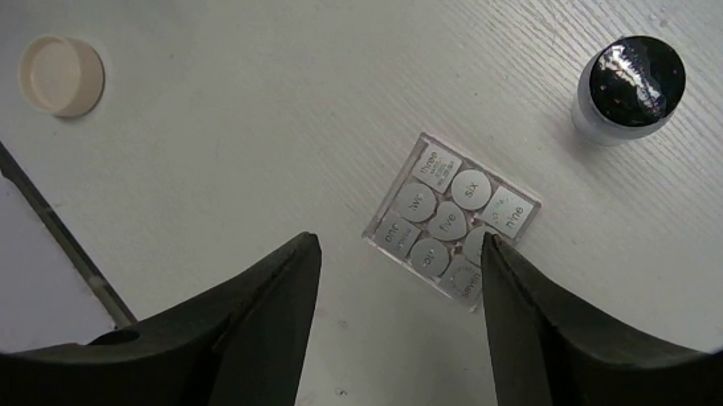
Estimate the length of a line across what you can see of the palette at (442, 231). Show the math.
True span ≈ 6.4 cm
Opposite edges: (416, 273), (483, 167)
Span in the image = √((483 − 416)² + (273 − 167)²) = 125 px
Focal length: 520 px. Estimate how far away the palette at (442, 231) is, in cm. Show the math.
Depth = focal length × true span / span in the image = 520 × 6.4 / 125 = 26.6 cm
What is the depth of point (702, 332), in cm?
24.4
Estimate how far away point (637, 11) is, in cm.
24.7
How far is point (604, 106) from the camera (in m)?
0.169
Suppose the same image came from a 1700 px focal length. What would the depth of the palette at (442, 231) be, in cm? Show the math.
Depth = focal length × true span / span in the image = 1700 × 6.4 / 125 = 87.0 cm
